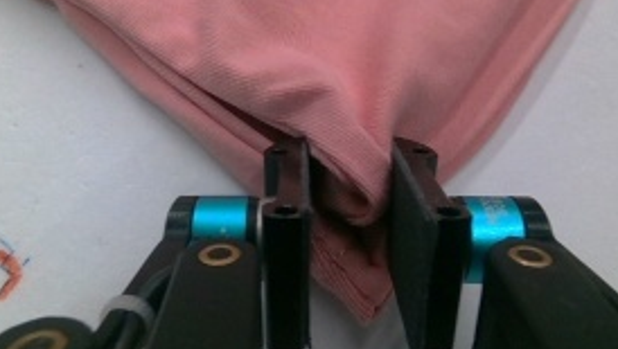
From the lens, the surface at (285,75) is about 0.10 m away.
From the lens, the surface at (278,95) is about 0.10 m away.
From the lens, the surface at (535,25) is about 0.13 m away.
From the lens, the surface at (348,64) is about 0.11 m away.
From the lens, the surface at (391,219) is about 0.09 m away.
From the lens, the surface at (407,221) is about 0.08 m away.
